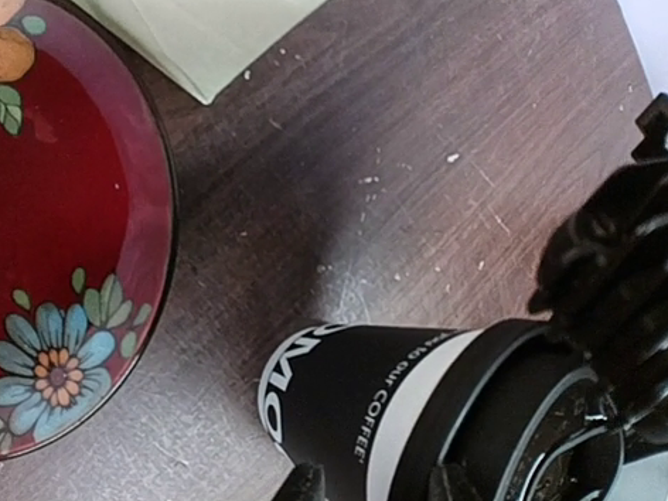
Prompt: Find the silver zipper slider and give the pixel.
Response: I can't answer that: there isn't a silver zipper slider in the photo.

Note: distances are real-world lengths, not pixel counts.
Prompt: How much distance lies between pixel x=21, y=496 and pixel x=162, y=302, point to point?
Response: ~9.7 cm.

Prompt: Find a red plate. Give the pixel, then the depth in centimetres.
Response: x=4, y=214, 13.5 cm

